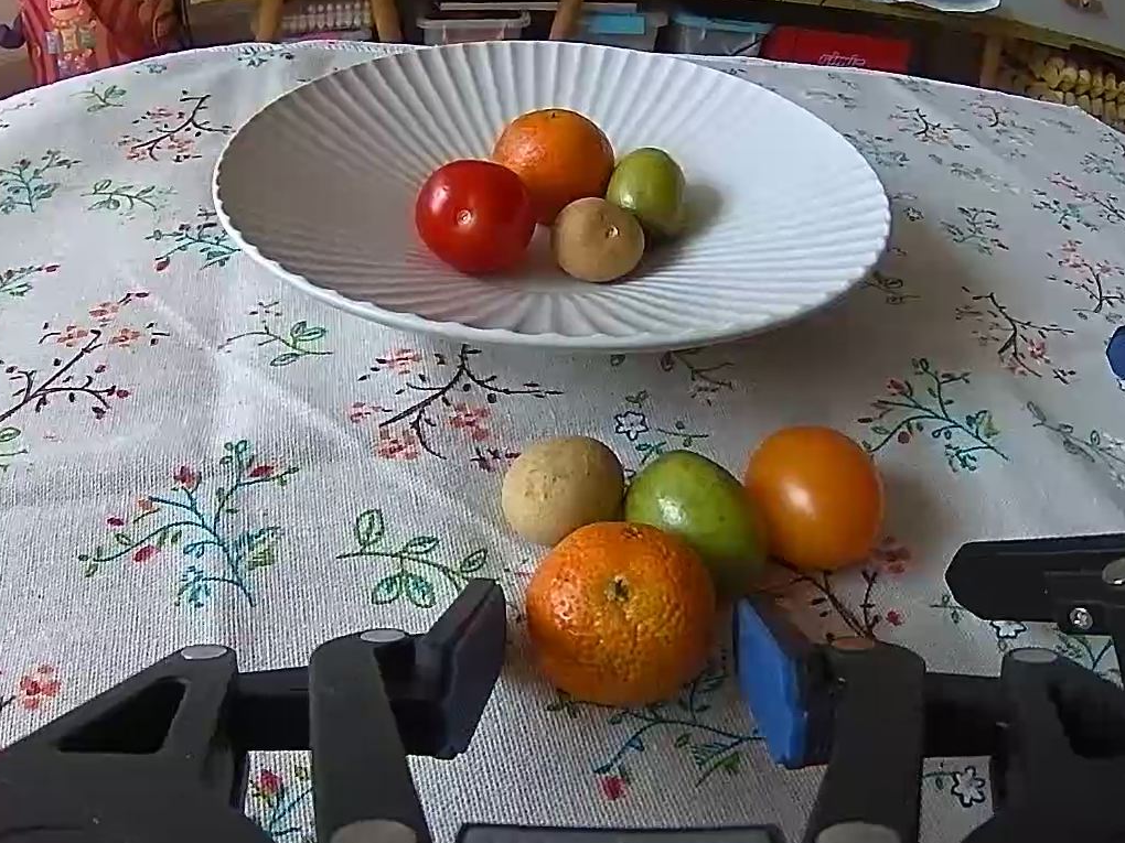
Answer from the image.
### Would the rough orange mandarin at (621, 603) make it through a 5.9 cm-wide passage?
Yes.

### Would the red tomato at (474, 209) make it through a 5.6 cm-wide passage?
Yes.

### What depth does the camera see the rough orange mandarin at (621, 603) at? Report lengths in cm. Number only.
14.1

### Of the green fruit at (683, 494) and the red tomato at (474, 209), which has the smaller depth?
green fruit

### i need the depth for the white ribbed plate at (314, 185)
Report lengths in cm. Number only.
24.3

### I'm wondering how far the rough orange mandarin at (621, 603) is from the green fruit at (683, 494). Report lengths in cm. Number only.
3.8

